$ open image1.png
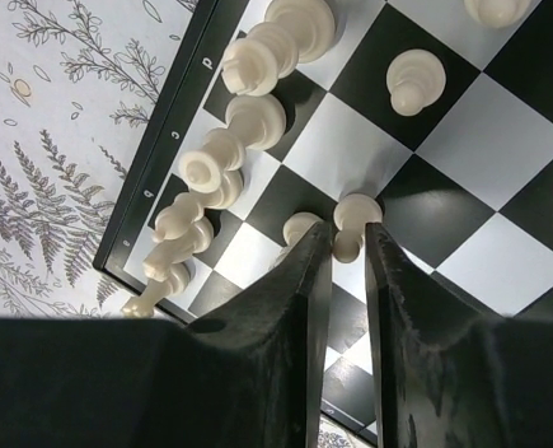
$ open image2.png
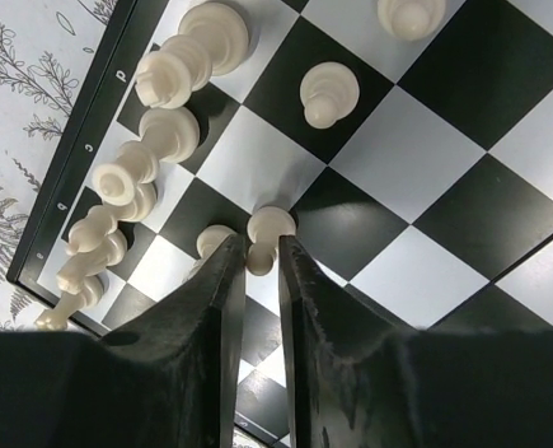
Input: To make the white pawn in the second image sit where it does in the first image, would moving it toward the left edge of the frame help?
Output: No.
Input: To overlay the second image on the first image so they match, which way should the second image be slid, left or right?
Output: Right.
